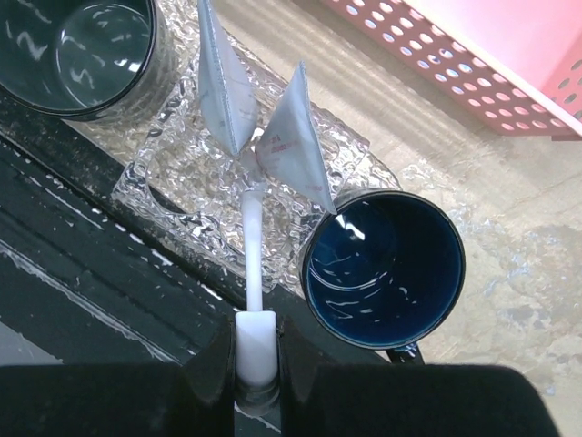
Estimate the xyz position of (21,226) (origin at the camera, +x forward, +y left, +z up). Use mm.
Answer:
(270, 194, -5)

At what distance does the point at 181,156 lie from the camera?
0.665 feet

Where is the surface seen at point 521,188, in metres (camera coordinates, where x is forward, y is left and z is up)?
(0.314, -0.177, 0.023)

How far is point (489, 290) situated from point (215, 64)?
29.3cm

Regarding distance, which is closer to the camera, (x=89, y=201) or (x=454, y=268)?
(x=454, y=268)

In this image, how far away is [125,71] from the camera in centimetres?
25.4

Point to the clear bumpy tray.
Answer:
[173,177]

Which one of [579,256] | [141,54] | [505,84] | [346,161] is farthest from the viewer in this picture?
[579,256]

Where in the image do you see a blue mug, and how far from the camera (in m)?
(384, 269), 0.291 m

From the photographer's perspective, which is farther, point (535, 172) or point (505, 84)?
point (535, 172)

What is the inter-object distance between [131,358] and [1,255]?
0.391 ft

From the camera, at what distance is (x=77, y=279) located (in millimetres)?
278

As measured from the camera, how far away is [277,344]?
112 millimetres

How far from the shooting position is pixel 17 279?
0.27 meters

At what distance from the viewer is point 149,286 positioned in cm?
28.6

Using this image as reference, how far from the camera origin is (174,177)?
0.20m

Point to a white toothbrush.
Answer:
[251, 245]

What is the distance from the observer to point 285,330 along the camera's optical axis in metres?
0.12

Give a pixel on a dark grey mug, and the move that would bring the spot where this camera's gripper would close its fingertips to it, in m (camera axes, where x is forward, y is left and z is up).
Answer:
(61, 50), offset (0.101, 0.138, 0.147)

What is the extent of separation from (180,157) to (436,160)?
0.20m

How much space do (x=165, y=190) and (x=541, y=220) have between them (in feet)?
0.94
